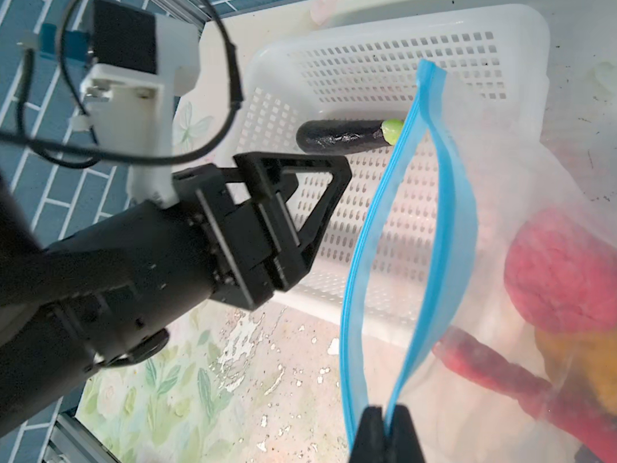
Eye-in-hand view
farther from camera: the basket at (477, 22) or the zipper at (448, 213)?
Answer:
basket
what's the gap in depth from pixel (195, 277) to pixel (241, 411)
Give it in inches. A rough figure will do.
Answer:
12
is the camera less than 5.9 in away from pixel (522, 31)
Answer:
no
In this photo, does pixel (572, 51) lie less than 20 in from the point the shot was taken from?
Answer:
yes
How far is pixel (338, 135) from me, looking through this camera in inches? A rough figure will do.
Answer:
18
